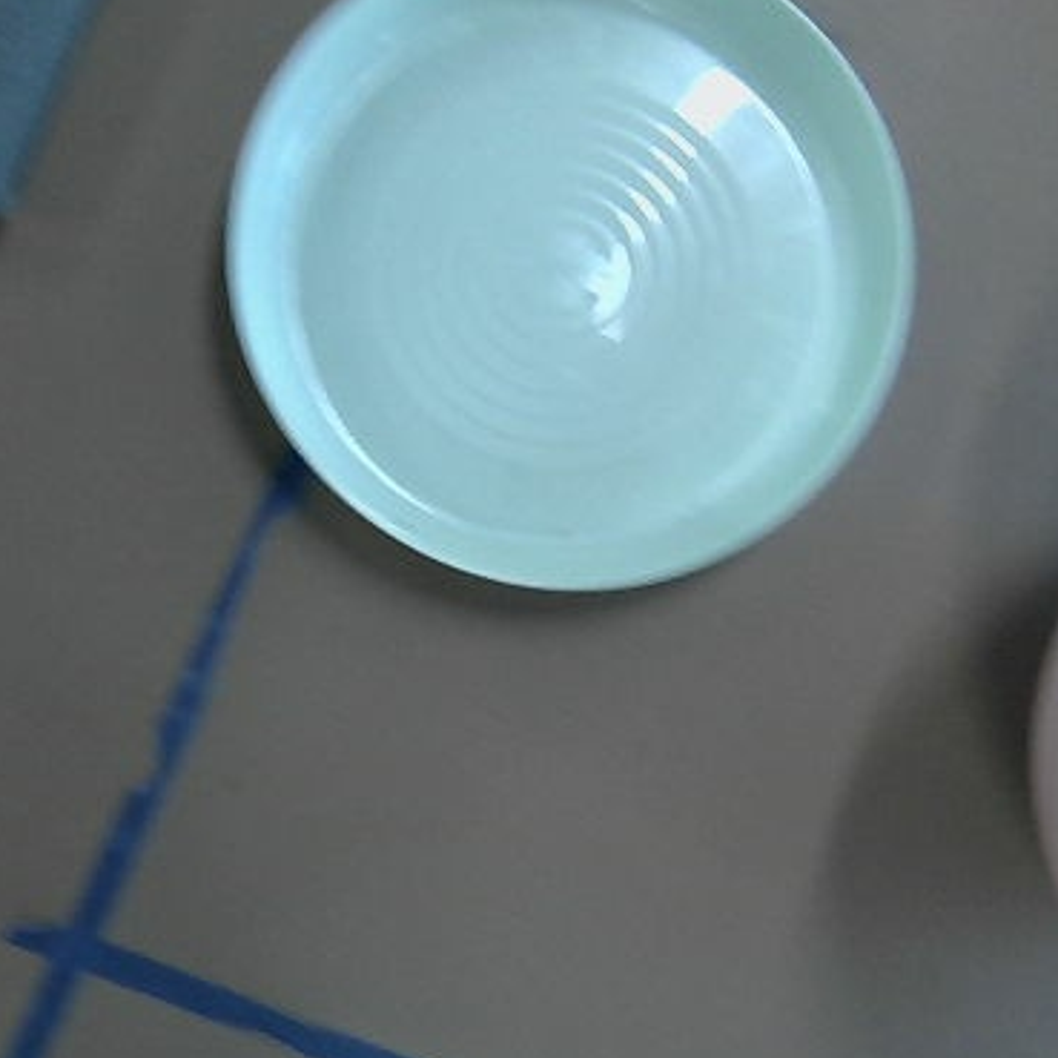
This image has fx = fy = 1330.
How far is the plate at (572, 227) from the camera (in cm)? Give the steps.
Actual span ≈ 19.3 cm
Edge pixels: (227, 258), (910, 258)
Apparent span = 910 - 227 = 683 px
Depth = focal length · actual span / apparent span = 1330 · 19.3 / 683 = 37.6 cm
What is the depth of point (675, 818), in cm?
37.5
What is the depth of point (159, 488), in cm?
36.6
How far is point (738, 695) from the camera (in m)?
0.378
